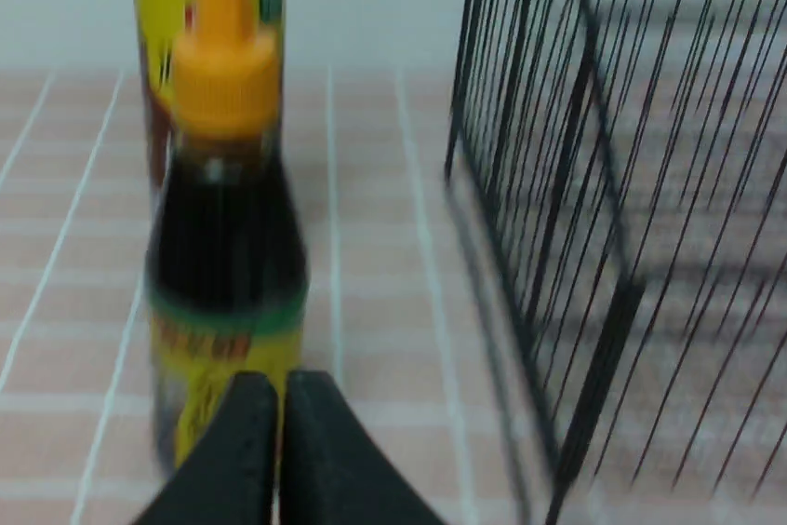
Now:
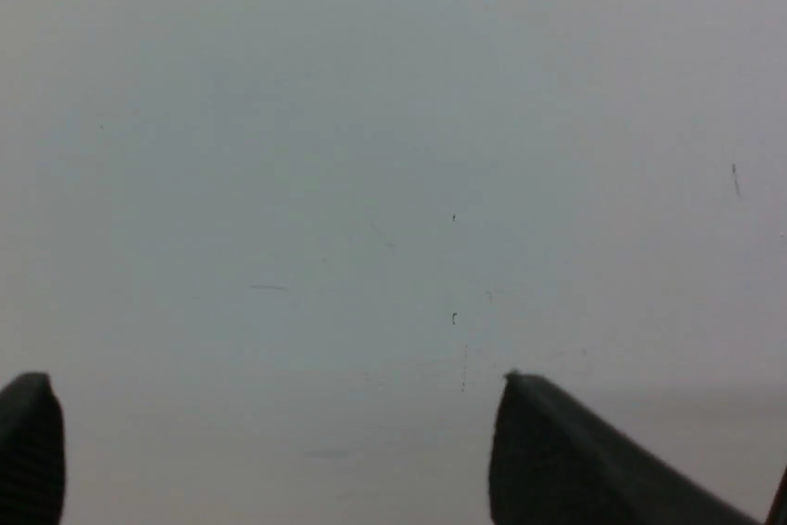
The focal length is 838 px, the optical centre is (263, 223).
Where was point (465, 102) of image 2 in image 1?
out of view
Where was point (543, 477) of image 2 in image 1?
on the gripper
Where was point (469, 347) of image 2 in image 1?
out of view
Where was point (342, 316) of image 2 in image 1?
out of view
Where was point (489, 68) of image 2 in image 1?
out of view
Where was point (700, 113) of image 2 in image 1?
out of view
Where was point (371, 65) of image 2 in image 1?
out of view
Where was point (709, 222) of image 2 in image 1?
out of view
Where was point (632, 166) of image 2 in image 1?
out of view
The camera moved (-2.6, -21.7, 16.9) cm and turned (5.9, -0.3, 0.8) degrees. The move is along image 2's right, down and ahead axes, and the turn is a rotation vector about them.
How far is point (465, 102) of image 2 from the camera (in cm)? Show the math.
Same point in image 1: out of view, so can't triangulate
Depth ≈ 30.0 cm
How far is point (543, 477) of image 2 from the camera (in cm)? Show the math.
Same point in image 1: it moves with the camera, so can't triangulate
Depth ≈ 9.9 cm
